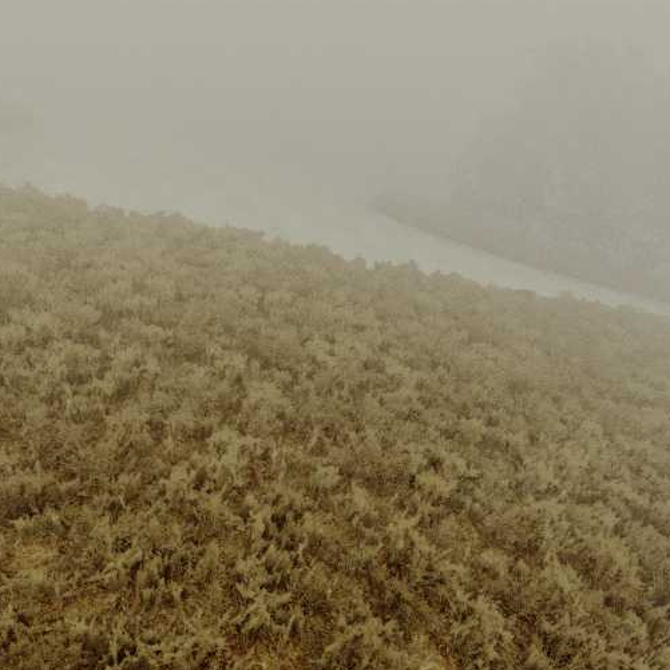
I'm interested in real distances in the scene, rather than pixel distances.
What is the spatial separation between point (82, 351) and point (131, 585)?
3366 millimetres

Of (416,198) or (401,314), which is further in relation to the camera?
(416,198)

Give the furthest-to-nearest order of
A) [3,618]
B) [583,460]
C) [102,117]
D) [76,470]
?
1. [102,117]
2. [583,460]
3. [76,470]
4. [3,618]

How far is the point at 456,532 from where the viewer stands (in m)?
5.30

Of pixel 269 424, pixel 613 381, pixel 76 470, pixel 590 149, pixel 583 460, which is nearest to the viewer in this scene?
pixel 76 470

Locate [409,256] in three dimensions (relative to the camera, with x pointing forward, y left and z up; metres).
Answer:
(23.76, -4.06, 4.25)

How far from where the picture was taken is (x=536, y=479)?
22.2ft

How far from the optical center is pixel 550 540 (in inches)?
207

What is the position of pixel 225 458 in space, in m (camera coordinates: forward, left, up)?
(4.86, 1.28, -1.43)

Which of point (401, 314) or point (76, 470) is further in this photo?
point (401, 314)

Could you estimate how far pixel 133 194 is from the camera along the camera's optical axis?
19.4 metres

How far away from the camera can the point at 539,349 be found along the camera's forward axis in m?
12.5

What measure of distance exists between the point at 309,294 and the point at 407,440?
5.39 m

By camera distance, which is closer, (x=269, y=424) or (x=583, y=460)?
(x=269, y=424)

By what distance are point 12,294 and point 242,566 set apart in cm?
637

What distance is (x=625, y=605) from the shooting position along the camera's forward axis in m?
4.90

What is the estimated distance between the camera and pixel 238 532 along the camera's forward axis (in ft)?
14.5

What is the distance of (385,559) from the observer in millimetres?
4802
